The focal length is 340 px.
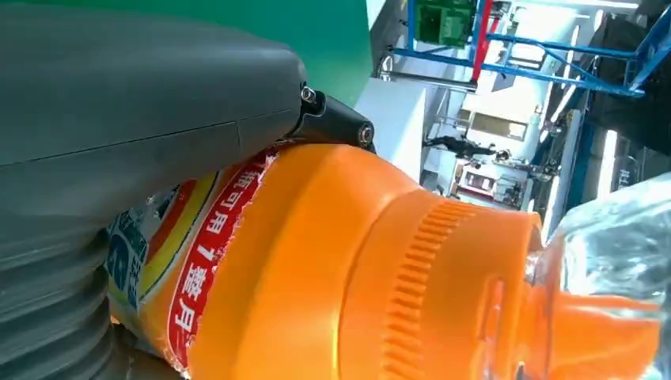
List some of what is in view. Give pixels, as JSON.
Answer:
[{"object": "bottle", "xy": [356, 262]}]

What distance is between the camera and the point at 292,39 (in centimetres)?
50.5
